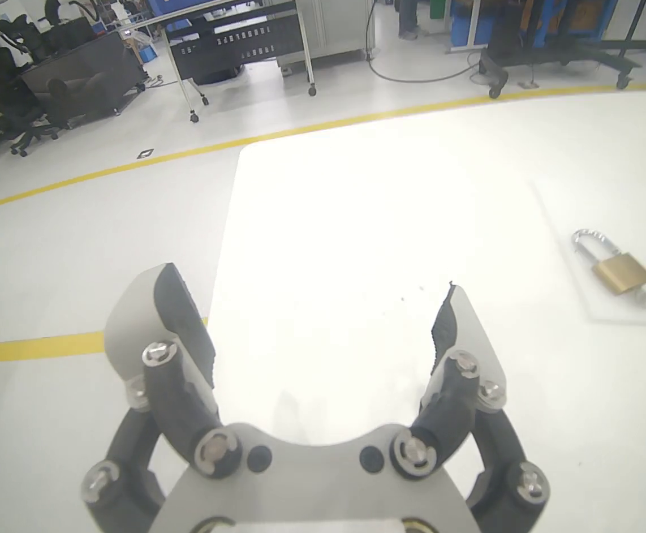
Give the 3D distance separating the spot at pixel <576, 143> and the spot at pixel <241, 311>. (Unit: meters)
I'd say 0.514 m.

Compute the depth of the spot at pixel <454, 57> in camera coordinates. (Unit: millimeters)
Depth: 2449 mm.

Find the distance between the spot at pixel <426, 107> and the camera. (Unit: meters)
Around 1.900 m.

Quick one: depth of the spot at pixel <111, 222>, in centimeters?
Estimated at 158.3 cm.

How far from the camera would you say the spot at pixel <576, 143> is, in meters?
Approximately 0.373 m.

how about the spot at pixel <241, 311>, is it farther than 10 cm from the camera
yes

